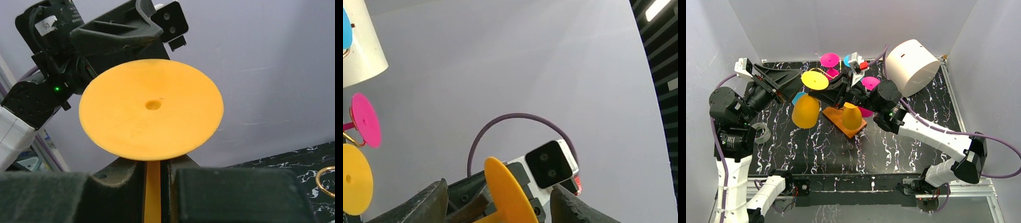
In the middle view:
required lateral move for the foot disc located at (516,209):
Right.
